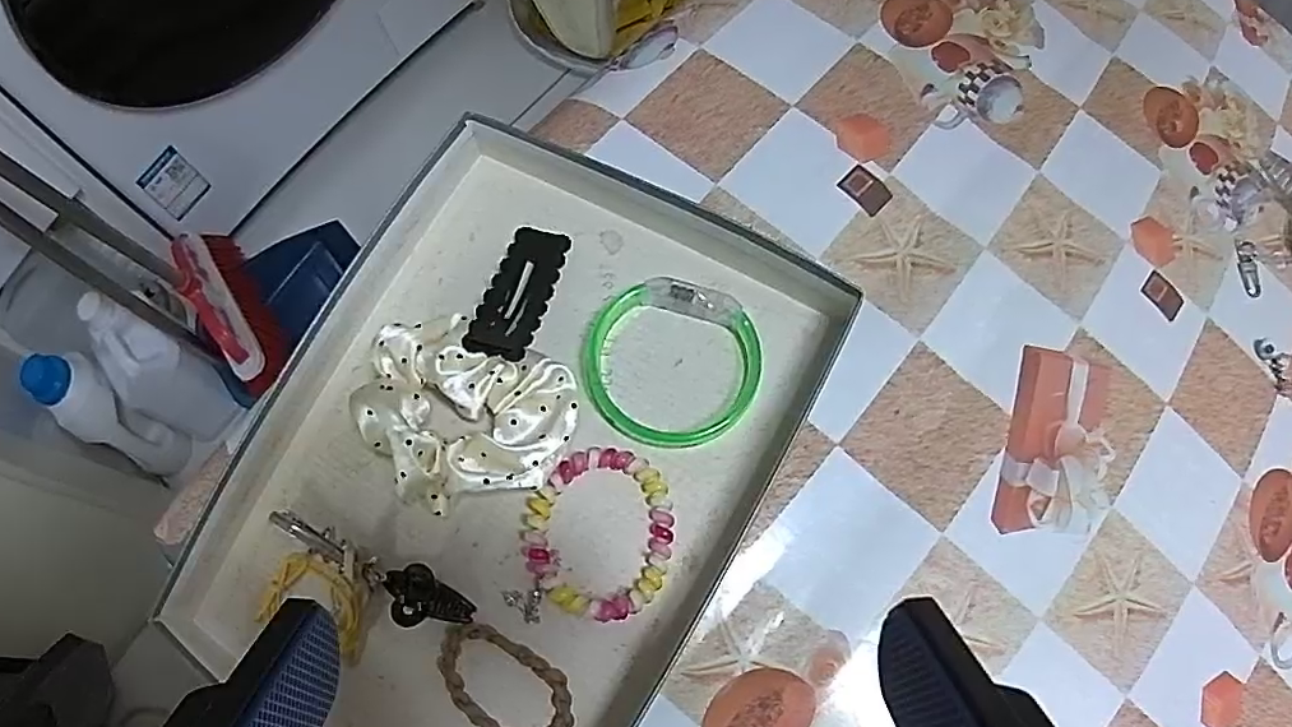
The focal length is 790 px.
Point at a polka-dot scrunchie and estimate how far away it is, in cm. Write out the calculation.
Pixel: (462, 427)
Endpoints: (367, 376), (555, 467)
Size in pixels = sqrt((555 - 367)^2 + (467 - 376)^2) = 209 px
True size: about 8.8 cm
Depth = focal length * true size / size in pixels = 790 * 8.8 / 209 = 33.3 cm
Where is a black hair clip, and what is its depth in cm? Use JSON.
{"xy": [512, 293], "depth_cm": 35.3}
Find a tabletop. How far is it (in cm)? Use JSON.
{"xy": [945, 350], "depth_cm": 34.9}
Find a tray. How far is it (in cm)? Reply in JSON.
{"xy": [318, 499], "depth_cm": 35.4}
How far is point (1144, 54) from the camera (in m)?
0.39
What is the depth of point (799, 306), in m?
0.36
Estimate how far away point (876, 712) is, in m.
0.31
